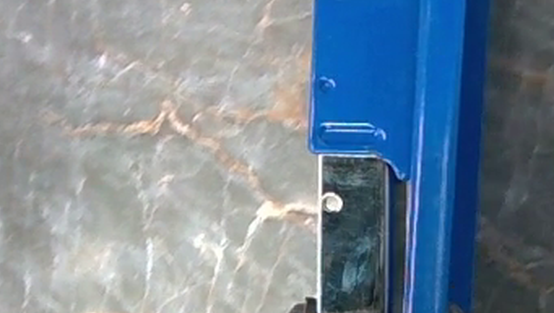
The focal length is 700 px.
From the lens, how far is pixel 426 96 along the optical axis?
12.0 cm

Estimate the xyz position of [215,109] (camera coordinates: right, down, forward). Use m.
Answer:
(-0.016, -0.012, 0.200)

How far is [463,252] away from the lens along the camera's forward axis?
0.410 ft

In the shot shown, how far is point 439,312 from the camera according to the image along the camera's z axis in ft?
0.378

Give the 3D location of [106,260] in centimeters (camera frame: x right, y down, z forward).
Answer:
(-5.2, 3.3, 22.8)

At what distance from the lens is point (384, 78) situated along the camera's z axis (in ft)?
0.419

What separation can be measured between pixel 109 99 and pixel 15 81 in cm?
5.3

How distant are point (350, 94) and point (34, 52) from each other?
16.1 centimetres

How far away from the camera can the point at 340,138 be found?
13.0 cm

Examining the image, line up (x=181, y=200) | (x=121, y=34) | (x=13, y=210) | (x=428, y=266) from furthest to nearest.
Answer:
(x=13, y=210), (x=121, y=34), (x=181, y=200), (x=428, y=266)

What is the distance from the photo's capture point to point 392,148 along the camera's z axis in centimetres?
12.6

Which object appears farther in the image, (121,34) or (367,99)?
(121,34)

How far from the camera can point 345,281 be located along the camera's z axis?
0.425ft

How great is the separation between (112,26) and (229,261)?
86 mm

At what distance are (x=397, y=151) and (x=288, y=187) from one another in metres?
0.060

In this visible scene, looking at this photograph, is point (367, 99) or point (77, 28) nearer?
point (367, 99)

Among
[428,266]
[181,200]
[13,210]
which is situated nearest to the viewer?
[428,266]

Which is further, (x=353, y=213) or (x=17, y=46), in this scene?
(x=17, y=46)

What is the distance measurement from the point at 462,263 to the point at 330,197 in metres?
0.027

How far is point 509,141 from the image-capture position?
5.63 inches

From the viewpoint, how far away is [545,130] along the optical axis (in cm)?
13.8

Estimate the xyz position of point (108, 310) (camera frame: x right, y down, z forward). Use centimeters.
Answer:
(-5.2, 4.9, 22.7)
